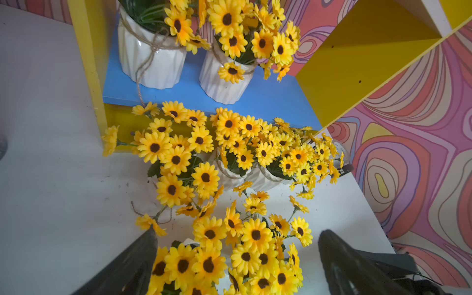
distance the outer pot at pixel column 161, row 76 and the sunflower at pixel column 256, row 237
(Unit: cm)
24.8
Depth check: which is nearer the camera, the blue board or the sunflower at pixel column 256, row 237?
sunflower
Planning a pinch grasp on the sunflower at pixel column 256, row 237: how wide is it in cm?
3.6
